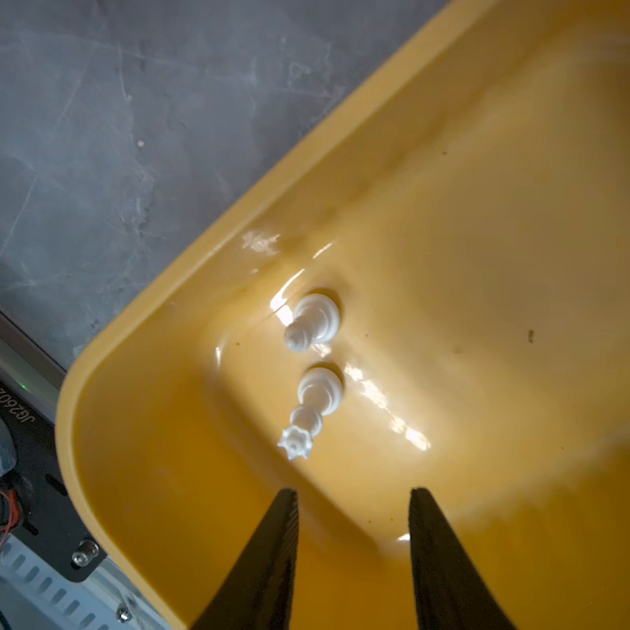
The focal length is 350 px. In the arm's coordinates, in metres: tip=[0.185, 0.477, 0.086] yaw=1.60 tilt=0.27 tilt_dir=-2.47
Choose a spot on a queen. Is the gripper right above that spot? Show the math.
Queen: at (316, 403)
Going straight down, the gripper lands at: (373, 388)
Offset right in the image ≈ -0.021 m
Offset up in the image ≈ 0.002 m
Image right, in the arm's axes = (cos(yaw), sin(yaw)) = (cos(1.60), sin(1.60)) = (-0.029, 1.000)
Image up, in the arm's axes = (-sin(yaw), cos(yaw)) = (-1.000, -0.029)
Move = offset right × image right + offset up × image up = -0.021 × (-0.029, 1.000) + 0.002 × (-1.000, -0.029) = (-0.001, -0.021) m
Goal = tip + move = (0.185, 0.477) + (-0.001, -0.021) = (0.184, 0.456) m
Length of the move = √((-0.001)² + (-0.021)²) = 0.021 m
Lined up (within 0.02 m)? 0.021 ≥ 0.02, so no
